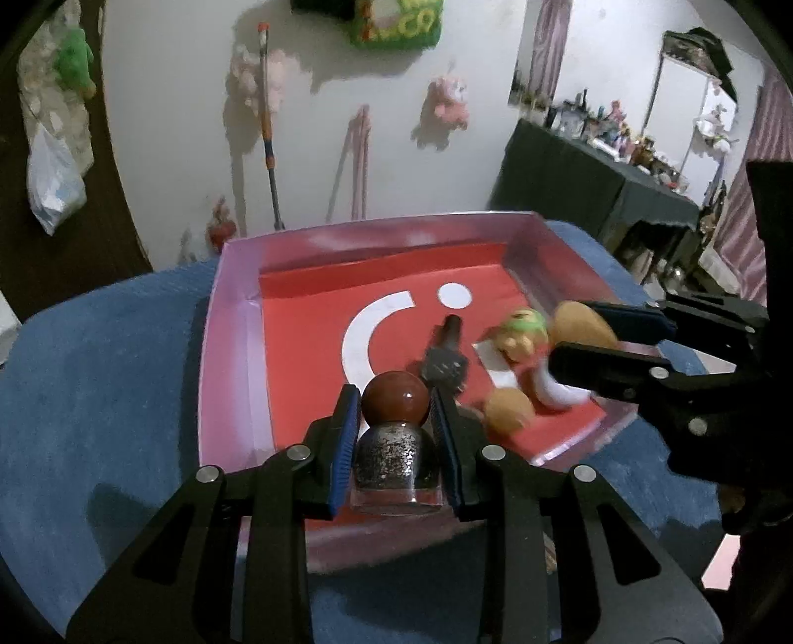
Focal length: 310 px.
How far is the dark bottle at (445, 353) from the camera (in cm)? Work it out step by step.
True size ≈ 3.2 cm
Edges: (429, 345), (468, 364)
Size in the image = √((468 - 429)² + (364 - 345)²) = 43 px
Depth = focal length × true size / size in the image = 310 × 3.2 / 43 = 23.1 cm
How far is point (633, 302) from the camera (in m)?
0.327
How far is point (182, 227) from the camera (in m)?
1.082
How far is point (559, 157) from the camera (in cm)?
104.6
